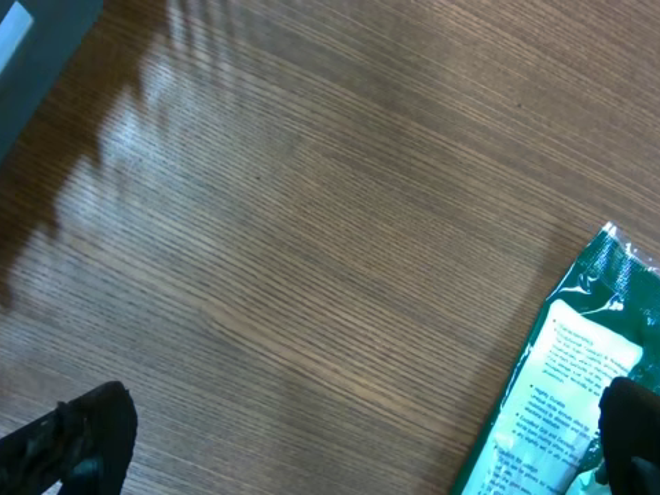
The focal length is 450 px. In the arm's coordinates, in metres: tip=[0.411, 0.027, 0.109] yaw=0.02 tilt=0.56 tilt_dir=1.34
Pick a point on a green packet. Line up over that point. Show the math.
Green packet: at (629, 323)
Going straight down, the gripper lands at: (329, 339)
Error right in the picture ≈ 0.153 m
Error up in the picture ≈ 0.007 m
Picture right, in the arm's axes = (cos(yaw), sin(yaw)) = (cos(0.02), sin(0.02)) = (1.000, 0.020)
Picture up, in the arm's axes = (-sin(yaw), cos(yaw)) = (-0.020, 1.000)
Move = error right × picture right + error up × picture up = 0.153 × (1.000, 0.020) + 0.007 × (-0.020, 1.000) = (0.153, 0.010) m
New position = tip + move = (0.411, 0.027) + (0.153, 0.010) = (0.564, 0.037) m
Distance to move = √(0.153² + 0.010²) = 0.153 m
Already lined up (within 0.02 m)? 0.153 ≥ 0.02, so no
